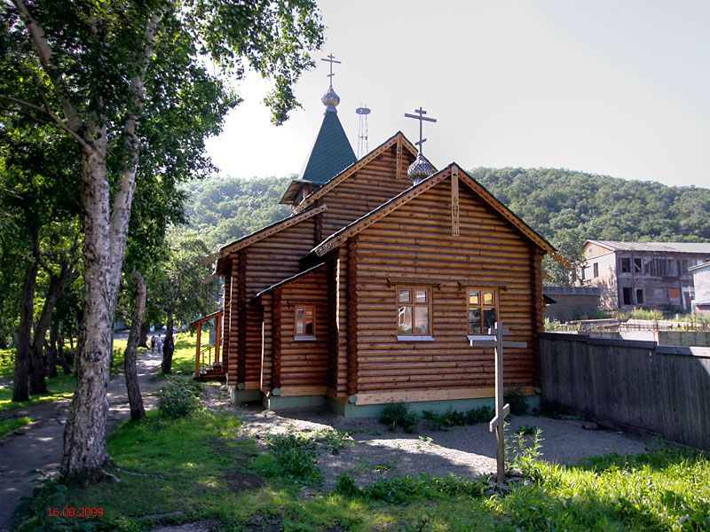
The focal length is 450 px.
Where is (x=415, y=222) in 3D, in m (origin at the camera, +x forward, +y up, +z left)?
(14.11, 1.34, -1.90)

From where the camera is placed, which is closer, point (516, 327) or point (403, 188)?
point (516, 327)

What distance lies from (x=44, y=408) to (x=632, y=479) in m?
19.9

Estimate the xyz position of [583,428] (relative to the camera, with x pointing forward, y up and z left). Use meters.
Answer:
(12.14, -4.38, -6.14)

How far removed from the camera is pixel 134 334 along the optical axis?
45.3 ft

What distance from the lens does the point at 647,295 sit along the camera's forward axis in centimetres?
5450

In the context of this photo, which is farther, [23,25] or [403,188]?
[403,188]

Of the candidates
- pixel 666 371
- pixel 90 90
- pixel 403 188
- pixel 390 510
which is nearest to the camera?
pixel 390 510

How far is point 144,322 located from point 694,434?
32.3 meters

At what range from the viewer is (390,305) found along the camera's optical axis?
13586 mm

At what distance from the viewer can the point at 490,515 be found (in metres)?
6.18

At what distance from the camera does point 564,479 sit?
712 centimetres

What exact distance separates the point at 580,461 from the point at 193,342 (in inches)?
2142

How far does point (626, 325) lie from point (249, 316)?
27.2 meters

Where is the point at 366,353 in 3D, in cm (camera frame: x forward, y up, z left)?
(1312, -254, -32)

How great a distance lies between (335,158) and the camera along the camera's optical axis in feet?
67.4

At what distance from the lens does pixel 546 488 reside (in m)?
6.89

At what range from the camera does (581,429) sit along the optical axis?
12.1 m

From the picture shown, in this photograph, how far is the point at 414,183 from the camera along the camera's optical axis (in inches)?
706

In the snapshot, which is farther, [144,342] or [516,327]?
[144,342]

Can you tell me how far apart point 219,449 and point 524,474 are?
6415 millimetres

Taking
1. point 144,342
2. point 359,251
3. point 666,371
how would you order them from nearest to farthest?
point 666,371
point 359,251
point 144,342

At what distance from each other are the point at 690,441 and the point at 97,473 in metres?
11.6
